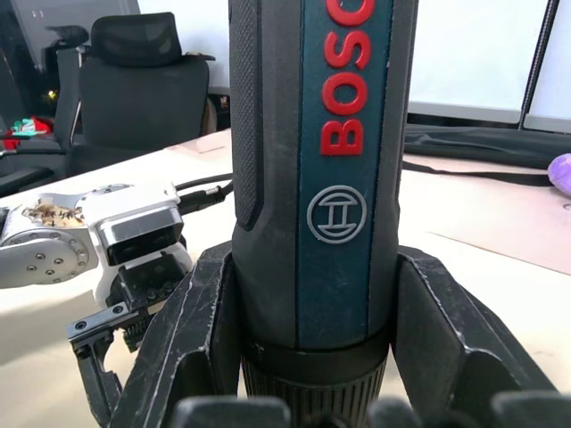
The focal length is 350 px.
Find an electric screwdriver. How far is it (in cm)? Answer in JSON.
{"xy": [319, 69], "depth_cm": 6.1}
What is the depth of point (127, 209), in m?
0.172
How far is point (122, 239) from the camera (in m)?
0.167
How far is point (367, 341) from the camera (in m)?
0.075
